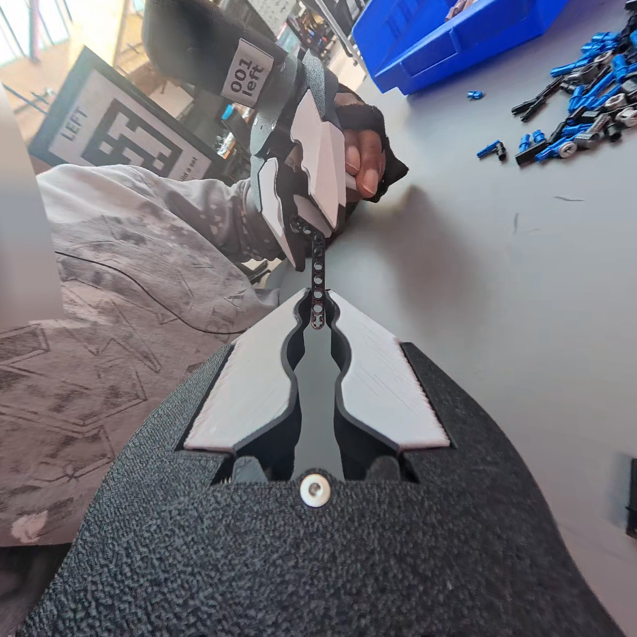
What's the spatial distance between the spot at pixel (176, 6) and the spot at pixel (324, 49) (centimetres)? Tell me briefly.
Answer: 645.4 cm or so.
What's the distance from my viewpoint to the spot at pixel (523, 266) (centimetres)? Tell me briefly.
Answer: Around 14.9 cm.
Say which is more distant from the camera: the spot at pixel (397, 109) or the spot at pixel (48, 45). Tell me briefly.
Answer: The spot at pixel (48, 45) is further.
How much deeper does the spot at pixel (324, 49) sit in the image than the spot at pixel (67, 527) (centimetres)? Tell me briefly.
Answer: Close to 452.6 cm.
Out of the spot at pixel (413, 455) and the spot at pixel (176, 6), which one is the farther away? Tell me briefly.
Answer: The spot at pixel (176, 6) is further away.
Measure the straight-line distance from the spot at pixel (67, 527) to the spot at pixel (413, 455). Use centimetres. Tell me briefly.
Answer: It's about 26.1 cm.
